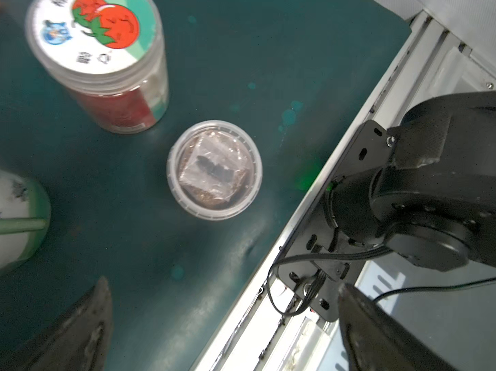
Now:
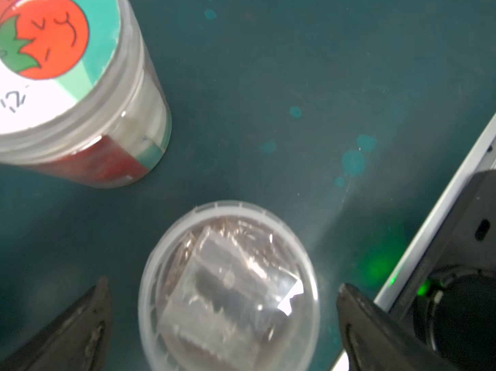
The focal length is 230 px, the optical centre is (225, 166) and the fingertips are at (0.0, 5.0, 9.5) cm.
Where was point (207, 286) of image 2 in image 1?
[204, 163]
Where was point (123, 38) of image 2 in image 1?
[157, 29]
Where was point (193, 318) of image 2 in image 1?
[198, 178]
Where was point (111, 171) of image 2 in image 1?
[135, 115]
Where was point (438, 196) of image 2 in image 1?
[340, 138]
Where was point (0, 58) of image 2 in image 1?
[94, 37]
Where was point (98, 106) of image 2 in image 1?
[145, 65]
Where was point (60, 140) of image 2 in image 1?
[125, 81]
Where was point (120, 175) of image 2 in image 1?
[138, 121]
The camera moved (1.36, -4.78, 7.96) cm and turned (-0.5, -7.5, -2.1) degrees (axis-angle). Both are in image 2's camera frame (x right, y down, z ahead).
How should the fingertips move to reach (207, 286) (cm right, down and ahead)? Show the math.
Match in image 1: (204, 163)
Lens distortion: small
With the camera's turn undone = (204, 163) rotated by (0.5, 7.5, 2.1) degrees = (234, 161)
Parallax in y = 161 - 286 = -125 px
Pixels from centre = 161 - 166 = -5 px
Depth = (focal length × move down - pixels from centre × move ahead) / parallax = (230 × (-4.78) - (-5) × 7.96) / (-125) = (-1099.4 - (-39.8)) / (-125) = -1059.6 / (-125) = 8.5 cm
Right of the camera ≈ -0.7 cm
Down from the camera ≈ 4.2 cm
From the fingertips = (right, down, depth) - fingertips = (-0.7, 4.2, 8.5) - (0.0, 5.0, 9.5) = (-0.7, -0.8, -1.0) cm
Would the fingertips close on that exact spot? maybe
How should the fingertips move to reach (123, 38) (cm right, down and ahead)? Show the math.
Match in image 1: (157, 29)
Lens distortion: small
With the camera's turn undone = (157, 29) rotated by (0.5, 7.5, 2.1) degrees = (193, 28)
Parallax in x = 193 - 123 = 70 px
Pixels from centre = 193 - 225 = -32 px
Depth = (focal length × move right - pixels from centre × move ahead) / parallax = (230 × 1.36 - (-32) × 7.96) / 70 = (312.8 - (-254.72)) / 70 = 567.52 / 70 = 8.1 cm
Right of the camera ≈ -3.6 cm
Down from the camera ≈ -4.2 cm
From the fingertips = (right, down, depth) - fingertips = (-3.6, -4.2, 8.1) - (0.0, 5.0, 9.5) = (-3.6, -9.2, -1.4) cm
Would the fingertips close on that exact spot? no
